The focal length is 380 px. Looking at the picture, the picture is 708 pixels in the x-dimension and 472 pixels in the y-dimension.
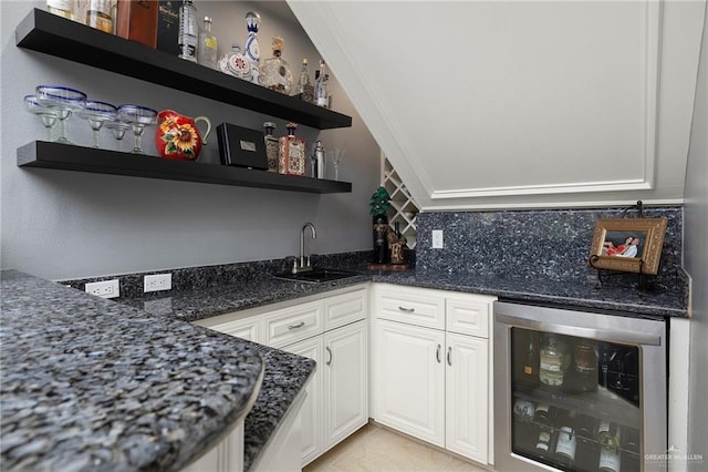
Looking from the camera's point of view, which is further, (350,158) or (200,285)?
(350,158)

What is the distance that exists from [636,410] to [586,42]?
1457 millimetres

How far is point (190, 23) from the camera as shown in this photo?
5.65 feet

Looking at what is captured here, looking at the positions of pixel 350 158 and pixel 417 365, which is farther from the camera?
pixel 350 158

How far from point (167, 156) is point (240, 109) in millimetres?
626

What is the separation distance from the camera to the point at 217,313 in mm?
1469

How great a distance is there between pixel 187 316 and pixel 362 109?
1.33 meters

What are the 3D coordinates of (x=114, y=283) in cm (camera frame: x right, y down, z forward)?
(-102, 20, 162)

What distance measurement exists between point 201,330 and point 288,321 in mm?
1266

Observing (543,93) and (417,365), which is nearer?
(543,93)

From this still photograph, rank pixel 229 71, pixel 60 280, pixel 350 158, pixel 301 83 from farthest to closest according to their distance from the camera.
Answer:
pixel 350 158, pixel 301 83, pixel 229 71, pixel 60 280

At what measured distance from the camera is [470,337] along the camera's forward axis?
1.91 meters

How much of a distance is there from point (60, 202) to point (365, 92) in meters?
1.43

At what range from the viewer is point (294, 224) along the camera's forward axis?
2473 mm

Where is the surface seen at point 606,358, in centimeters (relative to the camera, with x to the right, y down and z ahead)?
(109, 52, 163)

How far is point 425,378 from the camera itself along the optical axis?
2.07 metres

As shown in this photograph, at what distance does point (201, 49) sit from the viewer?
72.2 inches

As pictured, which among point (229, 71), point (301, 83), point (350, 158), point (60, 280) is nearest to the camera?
point (60, 280)

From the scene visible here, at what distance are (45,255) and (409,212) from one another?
224 cm

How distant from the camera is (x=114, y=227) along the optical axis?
1655mm

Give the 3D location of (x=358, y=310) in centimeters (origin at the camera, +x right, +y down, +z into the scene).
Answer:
(3, 43, 219)

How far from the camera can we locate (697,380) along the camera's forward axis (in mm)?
1122

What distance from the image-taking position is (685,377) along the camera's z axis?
1.39m
